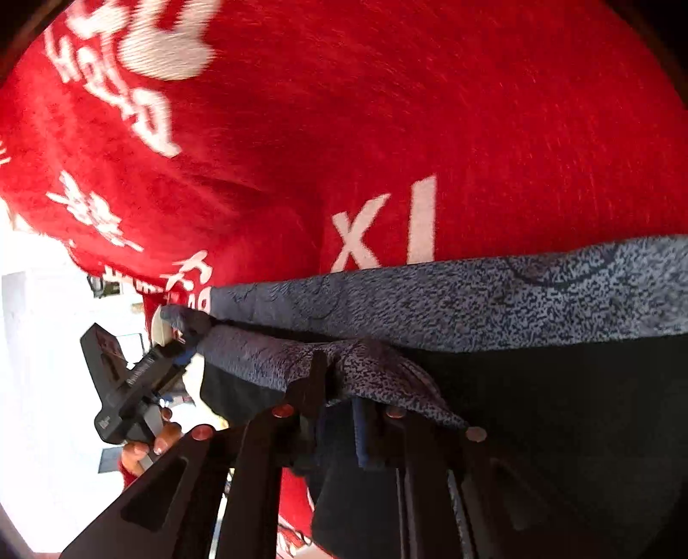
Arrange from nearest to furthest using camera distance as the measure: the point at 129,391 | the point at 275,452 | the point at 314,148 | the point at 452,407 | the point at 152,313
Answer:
the point at 275,452
the point at 452,407
the point at 314,148
the point at 129,391
the point at 152,313

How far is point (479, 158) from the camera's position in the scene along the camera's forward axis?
0.097 metres

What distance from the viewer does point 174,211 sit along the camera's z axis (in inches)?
8.62

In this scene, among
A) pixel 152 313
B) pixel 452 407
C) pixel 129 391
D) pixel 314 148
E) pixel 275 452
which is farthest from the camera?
pixel 152 313

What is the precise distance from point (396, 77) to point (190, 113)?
0.096 m

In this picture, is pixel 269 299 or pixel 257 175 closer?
pixel 257 175

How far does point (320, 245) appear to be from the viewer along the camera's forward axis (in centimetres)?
20.7

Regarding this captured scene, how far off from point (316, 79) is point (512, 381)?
0.466ft

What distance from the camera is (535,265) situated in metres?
0.075

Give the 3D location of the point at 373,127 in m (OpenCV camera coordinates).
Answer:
(0.018, -0.086, 0.116)

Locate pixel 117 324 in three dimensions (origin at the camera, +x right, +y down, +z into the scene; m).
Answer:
(-3.006, 0.418, 2.631)

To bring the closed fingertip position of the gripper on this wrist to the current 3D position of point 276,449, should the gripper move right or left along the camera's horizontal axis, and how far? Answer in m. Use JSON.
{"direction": "left", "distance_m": 0.019}

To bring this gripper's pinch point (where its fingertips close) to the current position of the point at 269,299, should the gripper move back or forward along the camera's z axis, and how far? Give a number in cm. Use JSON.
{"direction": "forward", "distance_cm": 8.3}

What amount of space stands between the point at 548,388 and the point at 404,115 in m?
0.134

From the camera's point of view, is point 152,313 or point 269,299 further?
point 152,313

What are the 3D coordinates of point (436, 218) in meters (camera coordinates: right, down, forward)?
(0.048, -0.037, 0.120)

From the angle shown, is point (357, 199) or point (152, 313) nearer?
point (357, 199)

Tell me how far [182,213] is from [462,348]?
26.3 cm

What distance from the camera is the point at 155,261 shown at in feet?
1.404

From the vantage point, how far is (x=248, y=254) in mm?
295

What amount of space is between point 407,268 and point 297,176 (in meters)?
0.102

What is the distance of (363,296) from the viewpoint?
5.66 inches

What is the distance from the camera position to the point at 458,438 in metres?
0.066

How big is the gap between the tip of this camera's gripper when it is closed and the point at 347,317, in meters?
0.032

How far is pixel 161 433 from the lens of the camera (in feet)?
0.621

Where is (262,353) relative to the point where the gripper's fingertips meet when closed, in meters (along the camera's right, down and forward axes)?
(-0.051, 0.003, 0.036)

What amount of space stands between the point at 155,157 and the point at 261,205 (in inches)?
4.07
